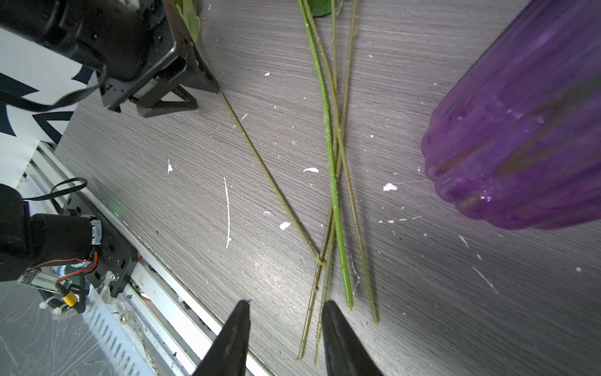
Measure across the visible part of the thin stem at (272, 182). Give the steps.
Actual span ≈ 24.3 cm
Edge pixels: (219, 92), (320, 264)
Span in pixels = sqrt((320 - 219)^2 + (264 - 92)^2) = 199 px
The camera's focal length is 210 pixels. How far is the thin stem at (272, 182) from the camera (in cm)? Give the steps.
Distance = focal length * actual span / span in pixels = 210 * 24.3 / 199 = 25.6 cm
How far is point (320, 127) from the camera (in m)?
0.226
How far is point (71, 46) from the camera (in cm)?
15.2
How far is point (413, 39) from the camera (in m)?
0.208
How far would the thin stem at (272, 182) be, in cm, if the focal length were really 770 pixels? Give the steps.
Distance = focal length * actual span / span in pixels = 770 * 24.3 / 199 = 94.0 cm
